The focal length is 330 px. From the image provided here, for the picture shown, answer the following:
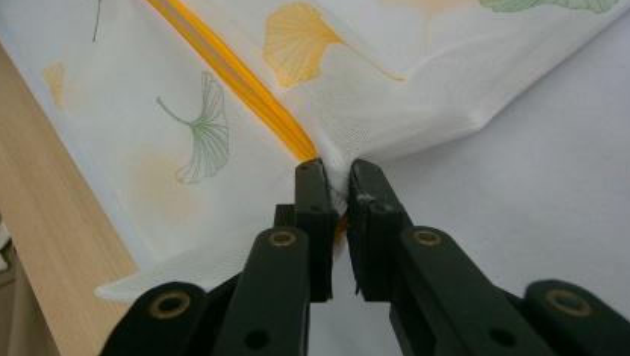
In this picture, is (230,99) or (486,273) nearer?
(486,273)

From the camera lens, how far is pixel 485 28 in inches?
6.01

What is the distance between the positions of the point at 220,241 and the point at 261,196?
0.030 meters

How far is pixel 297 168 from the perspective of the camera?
0.341ft

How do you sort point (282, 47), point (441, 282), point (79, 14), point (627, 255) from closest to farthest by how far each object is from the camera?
point (441, 282), point (627, 255), point (282, 47), point (79, 14)

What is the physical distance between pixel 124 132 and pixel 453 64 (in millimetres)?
185

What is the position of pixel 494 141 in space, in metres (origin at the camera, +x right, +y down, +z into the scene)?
(0.077, -0.016, 0.140)

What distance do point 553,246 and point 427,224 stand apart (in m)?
0.046

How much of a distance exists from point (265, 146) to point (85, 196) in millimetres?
124

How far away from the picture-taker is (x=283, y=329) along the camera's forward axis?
5.0 centimetres

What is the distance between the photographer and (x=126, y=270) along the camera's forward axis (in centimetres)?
17.9

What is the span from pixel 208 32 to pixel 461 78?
0.453 feet

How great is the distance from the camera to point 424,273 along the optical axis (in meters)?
0.061

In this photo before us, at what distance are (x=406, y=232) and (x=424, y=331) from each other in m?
0.020

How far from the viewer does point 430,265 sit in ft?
0.206

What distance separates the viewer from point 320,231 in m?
0.079

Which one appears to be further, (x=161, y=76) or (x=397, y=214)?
(x=161, y=76)

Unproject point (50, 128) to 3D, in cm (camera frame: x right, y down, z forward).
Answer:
(-18.3, -3.5, 22.6)

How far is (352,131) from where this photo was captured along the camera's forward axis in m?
0.126

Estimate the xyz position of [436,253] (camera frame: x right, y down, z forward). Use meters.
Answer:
(0.025, 0.015, 0.067)

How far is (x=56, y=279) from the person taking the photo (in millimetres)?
191

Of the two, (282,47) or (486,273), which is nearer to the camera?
(486,273)

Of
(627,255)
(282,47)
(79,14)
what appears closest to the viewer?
(627,255)
